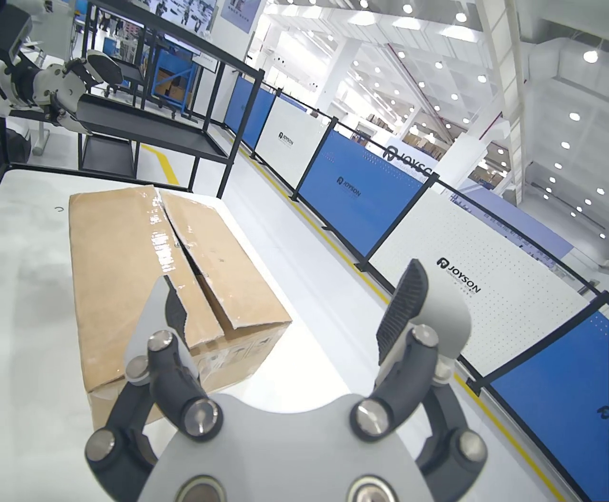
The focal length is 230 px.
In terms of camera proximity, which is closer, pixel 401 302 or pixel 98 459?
pixel 98 459

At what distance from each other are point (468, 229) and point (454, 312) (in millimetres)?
2309

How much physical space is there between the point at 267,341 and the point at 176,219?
0.234 m

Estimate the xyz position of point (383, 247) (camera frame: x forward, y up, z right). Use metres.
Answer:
(2.456, -0.008, 0.920)

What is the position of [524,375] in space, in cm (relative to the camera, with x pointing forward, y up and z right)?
(159.6, -96.8, 173.1)

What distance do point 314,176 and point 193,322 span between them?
10.093ft

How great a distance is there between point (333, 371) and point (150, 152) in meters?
2.367

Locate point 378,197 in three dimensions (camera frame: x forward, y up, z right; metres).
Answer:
(2.495, 0.539, 0.881)

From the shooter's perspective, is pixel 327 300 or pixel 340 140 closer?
pixel 327 300

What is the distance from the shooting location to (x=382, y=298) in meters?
2.204

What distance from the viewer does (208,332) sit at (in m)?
0.235

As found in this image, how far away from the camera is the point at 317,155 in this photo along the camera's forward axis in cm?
304.9

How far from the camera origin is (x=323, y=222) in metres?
2.969

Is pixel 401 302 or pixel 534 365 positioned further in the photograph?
pixel 534 365

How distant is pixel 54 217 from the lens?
473 mm

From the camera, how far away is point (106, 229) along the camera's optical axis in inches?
11.41

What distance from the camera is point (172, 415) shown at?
60mm

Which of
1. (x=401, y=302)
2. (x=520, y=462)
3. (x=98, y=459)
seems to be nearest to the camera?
(x=98, y=459)

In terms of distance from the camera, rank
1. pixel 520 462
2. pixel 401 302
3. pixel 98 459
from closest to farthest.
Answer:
1. pixel 98 459
2. pixel 401 302
3. pixel 520 462

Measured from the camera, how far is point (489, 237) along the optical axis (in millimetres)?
1790

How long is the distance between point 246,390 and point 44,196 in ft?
2.066

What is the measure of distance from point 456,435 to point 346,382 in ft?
4.664

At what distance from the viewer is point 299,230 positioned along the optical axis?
248.3cm
